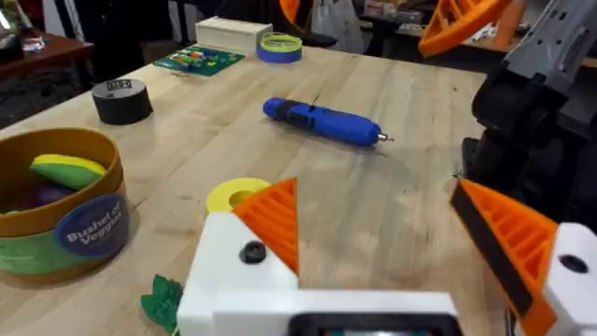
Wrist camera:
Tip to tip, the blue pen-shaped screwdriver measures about 22.9 cm.
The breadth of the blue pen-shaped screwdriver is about 4.6 cm.
